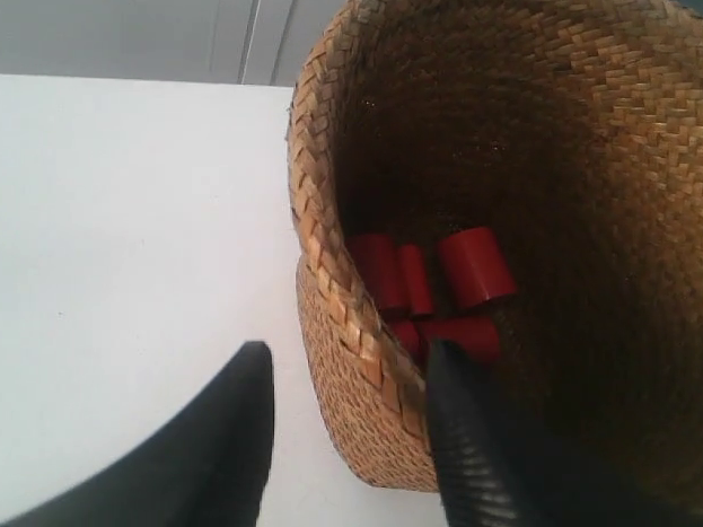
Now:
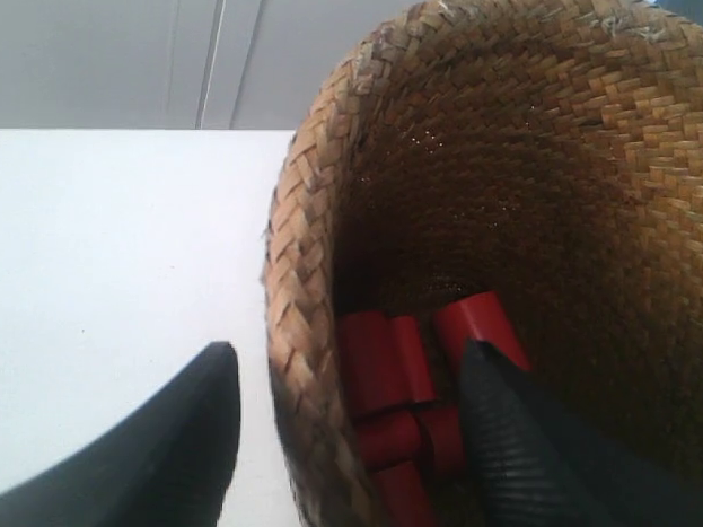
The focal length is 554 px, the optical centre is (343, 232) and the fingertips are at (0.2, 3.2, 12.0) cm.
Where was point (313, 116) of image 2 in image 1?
[325, 35]
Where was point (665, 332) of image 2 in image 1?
[629, 253]
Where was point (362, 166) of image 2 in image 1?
[366, 87]
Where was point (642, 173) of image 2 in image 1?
[607, 112]
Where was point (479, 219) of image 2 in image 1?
[474, 158]
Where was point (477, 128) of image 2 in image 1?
[466, 69]
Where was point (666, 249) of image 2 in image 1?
[629, 181]
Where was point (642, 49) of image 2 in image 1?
[599, 3]
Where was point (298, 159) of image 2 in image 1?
[313, 62]
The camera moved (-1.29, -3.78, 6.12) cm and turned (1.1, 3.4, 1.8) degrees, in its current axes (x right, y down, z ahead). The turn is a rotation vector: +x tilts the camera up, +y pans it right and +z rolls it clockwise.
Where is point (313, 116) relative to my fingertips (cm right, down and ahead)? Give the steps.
Same point in image 1: (325, 35)
Lens distortion: small
With the camera's turn undone = (325, 35) rotated by (-1.1, -3.4, -1.8) degrees = (286, 47)
Shift in y = 47 - 116 = -69 px
Pixels from centre = 47 - 232 = -185 px
Depth = (focal length · move down - pixels from centre · move ahead) / shift = (554 · (-3.78) - (-185) · 6.12) / (-69) = (-2094.12 - (-1132.2)) / (-69) = -961.92 / (-69) = 13.9 cm
Right of the camera = (x - centre x) · depth / focal length = (313 - 343) · 13.9 / 554 = -0.8 cm
Down from the camera = (y - centre y) · depth / focal length = (116 - 232) · 13.9 / 554 = -2.9 cm
Offset = (right, down, depth) - fingertips = (-0.8, -2.9, 13.9) - (0.2, 3.2, 12.0) = (-1.0, -6.1, 1.9) cm
Between the fingers? no
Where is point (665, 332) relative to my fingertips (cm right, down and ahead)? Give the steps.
Same point in image 1: (629, 253)
Lens distortion: small
With the camera's turn undone = (629, 253) rotated by (-1.1, -3.4, -1.8) degrees = (589, 255)
Shift in y = 255 - 332 = -77 px
Pixels from centre = 255 - 232 = 23 px
Depth = (focal length · move down - pixels from centre · move ahead) / shift = (554 · (-3.78) - 23 · 6.12) / (-77) = (-2094.12 - 140.76) / (-77) = -2234.88 / (-77) = 29.0 cm
Right of the camera ≈ 16.6 cm
Down from the camera ≈ 5.2 cm
Offset = (right, down, depth) - fingertips = (16.6, 5.2, 29.0) - (0.2, 3.2, 12.0) = (16.4, 2.0, 17.0) cm
Between the fingers? no
